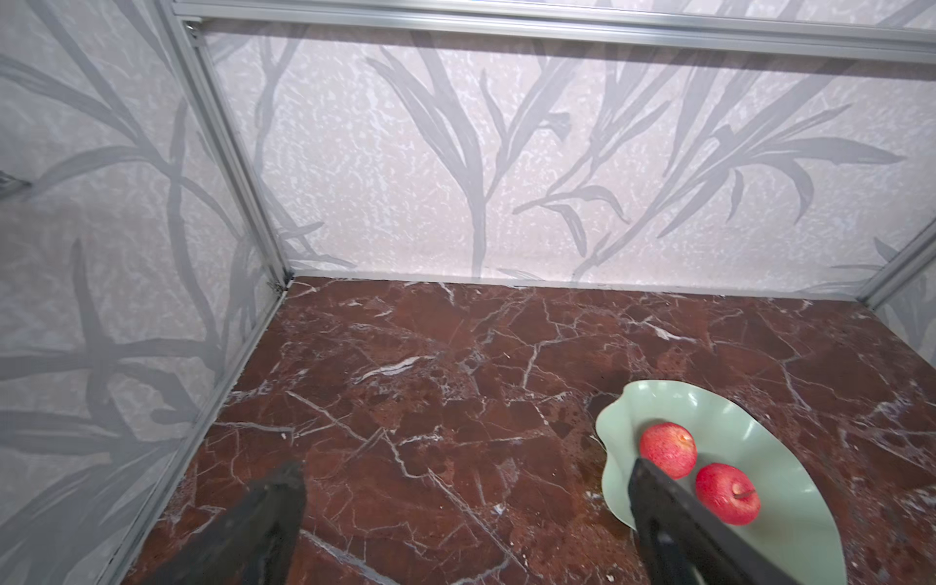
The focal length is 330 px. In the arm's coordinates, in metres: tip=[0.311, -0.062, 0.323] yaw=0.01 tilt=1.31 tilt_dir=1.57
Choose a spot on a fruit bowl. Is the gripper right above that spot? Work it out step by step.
Fruit bowl: at (791, 533)
Where the gripper would land: below the image
Gap right in the image ≈ 0.344 m
Gap up in the image ≈ 0.057 m
Image right, in the arm's axes = (cos(yaw), sin(yaw)) = (cos(0.01), sin(0.01)) = (1.000, 0.010)
Image up, in the arm's axes = (-sin(yaw), cos(yaw)) = (-0.010, 1.000)
Move = gap right · image right + gap up · image up = 0.344 · (1.000, 0.010) + 0.057 · (-0.010, 1.000) = (0.343, 0.060) m
Target = tip + move = (0.311, -0.062) + (0.343, 0.060) = (0.654, -0.002) m
Length of the move = √(0.343² + 0.060²) = 0.348 m
Lined up (within 0.02 m)? 0.348 ≥ 0.02, so no
